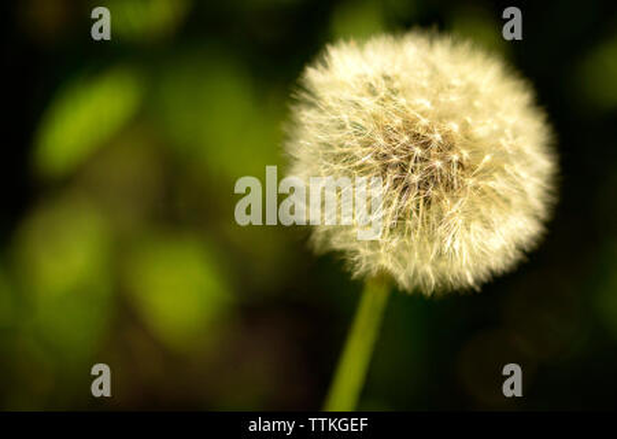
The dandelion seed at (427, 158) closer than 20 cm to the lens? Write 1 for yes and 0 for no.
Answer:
1
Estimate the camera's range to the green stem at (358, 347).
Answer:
Around 14.0 cm
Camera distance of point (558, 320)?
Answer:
Around 19.5 cm
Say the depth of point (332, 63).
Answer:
Around 14.3 cm
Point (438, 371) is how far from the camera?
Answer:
Around 19.4 cm
